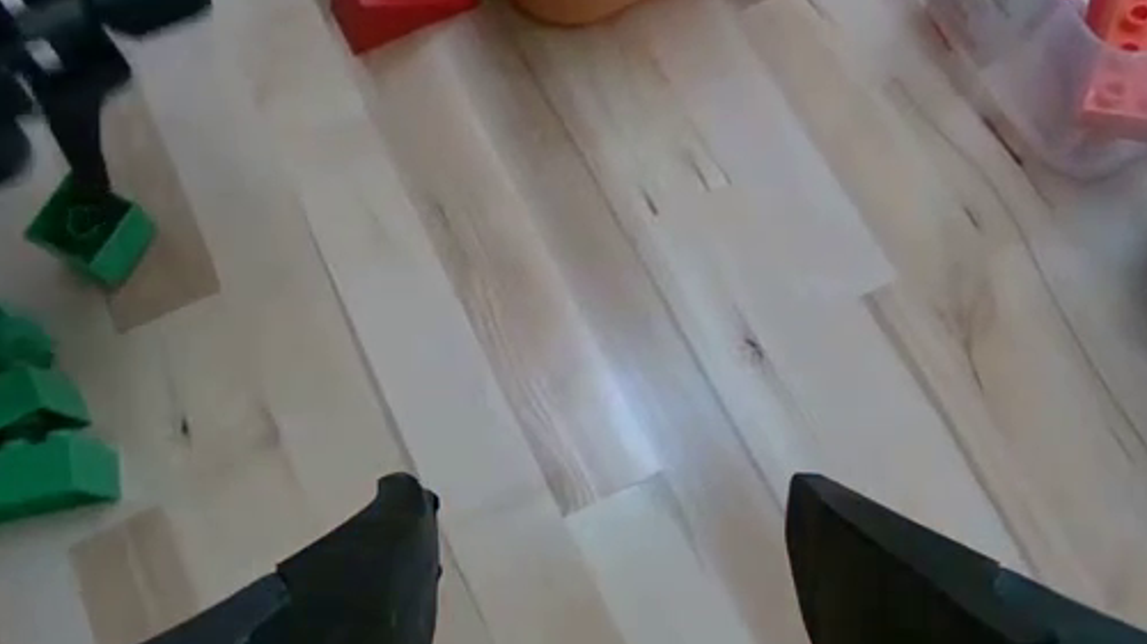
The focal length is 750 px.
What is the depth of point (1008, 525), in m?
0.293
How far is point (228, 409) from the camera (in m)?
0.299
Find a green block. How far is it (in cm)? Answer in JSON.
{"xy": [35, 480], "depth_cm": 26.0}
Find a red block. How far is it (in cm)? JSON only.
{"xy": [386, 1], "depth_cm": 32.8}
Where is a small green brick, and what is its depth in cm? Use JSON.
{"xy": [19, 404], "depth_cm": 26.7}
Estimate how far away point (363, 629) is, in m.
0.074
